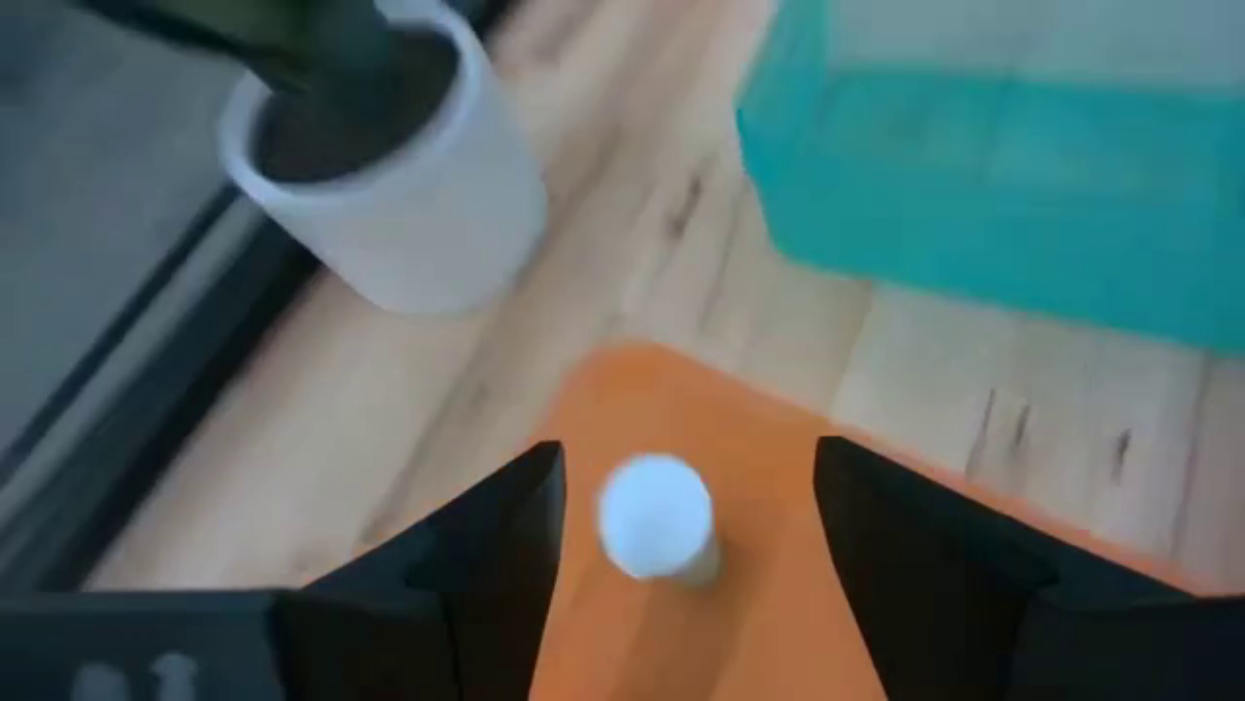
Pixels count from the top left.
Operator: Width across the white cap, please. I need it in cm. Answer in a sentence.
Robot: Side to side, the width of the white cap is about 2.5 cm.
